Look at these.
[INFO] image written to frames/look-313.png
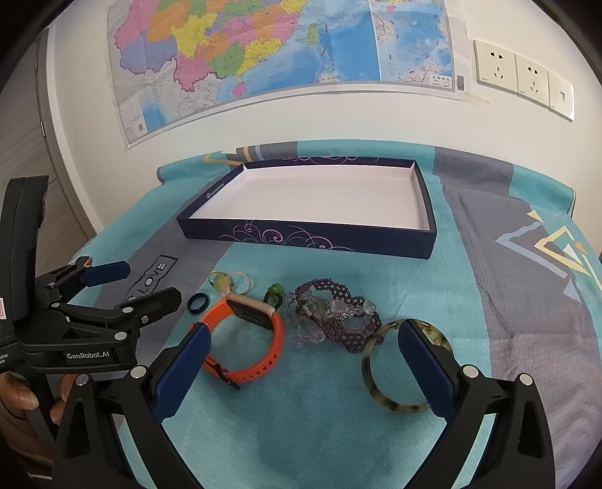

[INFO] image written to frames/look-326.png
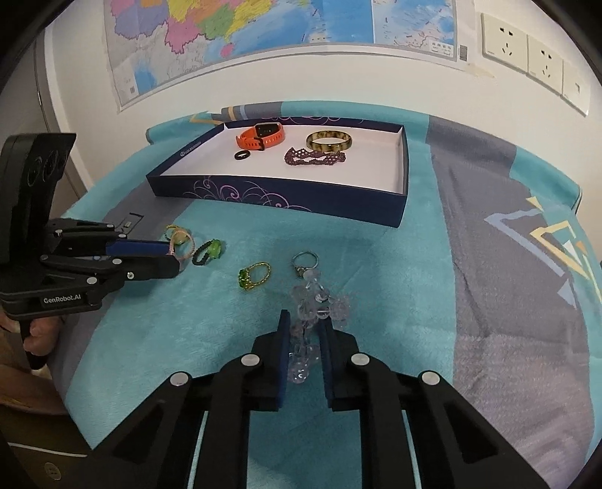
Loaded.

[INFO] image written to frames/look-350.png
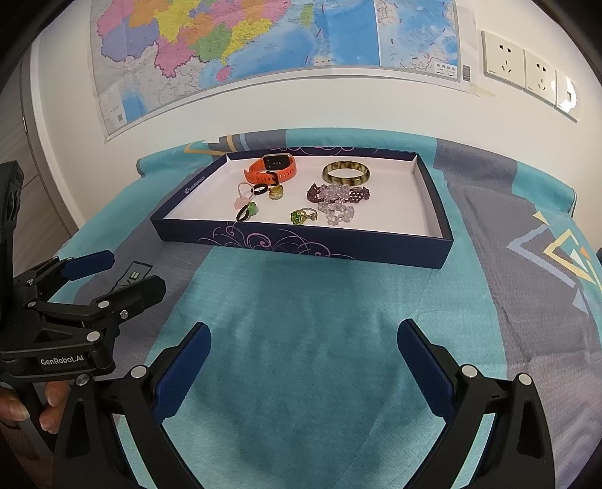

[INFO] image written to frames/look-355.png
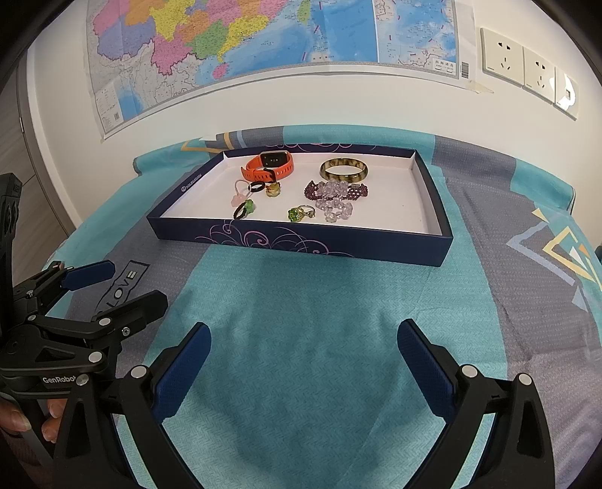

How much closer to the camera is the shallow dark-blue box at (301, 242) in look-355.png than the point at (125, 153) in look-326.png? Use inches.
16.8
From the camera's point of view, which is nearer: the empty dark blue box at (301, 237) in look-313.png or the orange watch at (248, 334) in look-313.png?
orange watch
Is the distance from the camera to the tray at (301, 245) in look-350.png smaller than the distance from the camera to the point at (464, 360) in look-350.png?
No
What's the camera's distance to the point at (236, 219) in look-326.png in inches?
7.8
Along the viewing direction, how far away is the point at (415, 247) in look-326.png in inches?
6.2
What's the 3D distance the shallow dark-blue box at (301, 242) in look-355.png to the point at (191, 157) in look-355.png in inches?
15.4
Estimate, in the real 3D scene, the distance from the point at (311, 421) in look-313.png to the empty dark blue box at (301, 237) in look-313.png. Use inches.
6.3
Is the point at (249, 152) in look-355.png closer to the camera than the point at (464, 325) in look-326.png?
No
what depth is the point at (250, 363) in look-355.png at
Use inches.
5.1
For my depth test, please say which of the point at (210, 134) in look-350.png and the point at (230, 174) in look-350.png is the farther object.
point at (210, 134) in look-350.png
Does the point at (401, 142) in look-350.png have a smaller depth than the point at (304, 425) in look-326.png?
No
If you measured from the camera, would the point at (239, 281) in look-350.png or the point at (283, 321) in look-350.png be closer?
point at (283, 321) in look-350.png
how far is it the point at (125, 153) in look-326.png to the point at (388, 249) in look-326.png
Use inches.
37.0
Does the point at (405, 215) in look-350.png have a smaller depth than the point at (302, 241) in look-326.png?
No
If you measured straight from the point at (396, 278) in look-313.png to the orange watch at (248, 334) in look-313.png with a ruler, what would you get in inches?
5.0
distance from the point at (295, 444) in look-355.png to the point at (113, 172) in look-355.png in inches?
34.1
